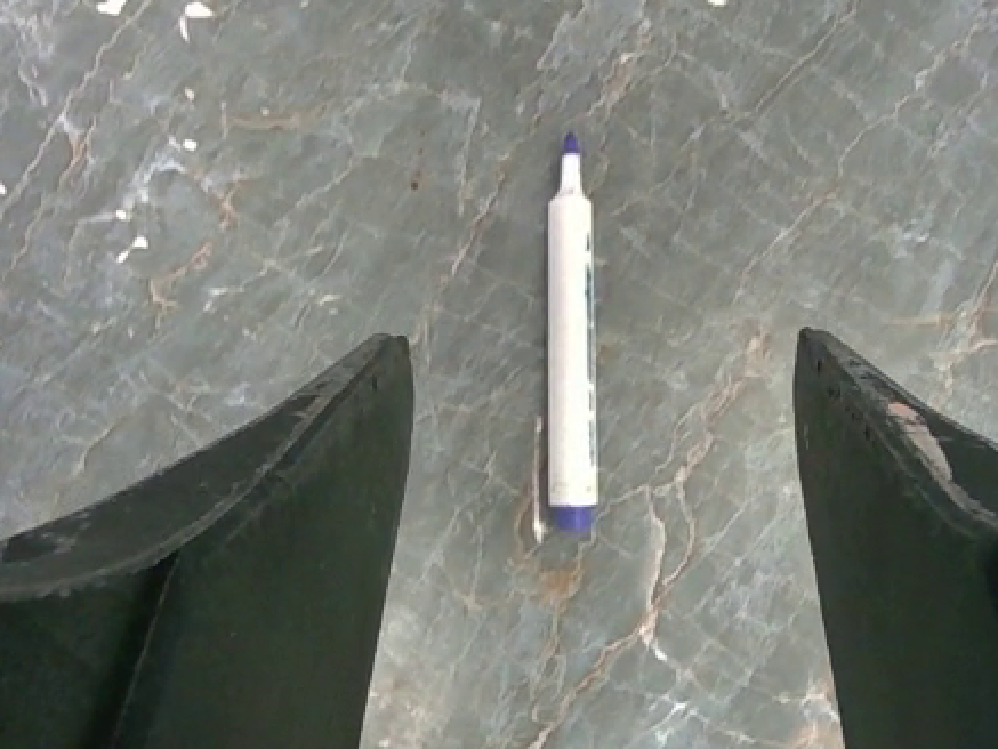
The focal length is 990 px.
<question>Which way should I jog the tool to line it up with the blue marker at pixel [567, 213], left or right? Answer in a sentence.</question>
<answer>Relative to the gripper, the blue marker at pixel [567, 213] is on the left.</answer>
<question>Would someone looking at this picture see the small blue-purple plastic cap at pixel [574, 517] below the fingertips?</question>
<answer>Yes.</answer>
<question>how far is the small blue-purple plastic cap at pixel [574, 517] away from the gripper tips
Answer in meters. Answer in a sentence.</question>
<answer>The separation between the fingertips and the small blue-purple plastic cap at pixel [574, 517] measures 0.13 meters.</answer>
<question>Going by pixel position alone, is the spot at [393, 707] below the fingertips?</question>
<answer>Yes.</answer>
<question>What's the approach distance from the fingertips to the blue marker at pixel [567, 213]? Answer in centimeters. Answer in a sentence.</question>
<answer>The forward offset of the blue marker at pixel [567, 213] from the gripper's fingertips along the tool axis is 11 centimeters.</answer>
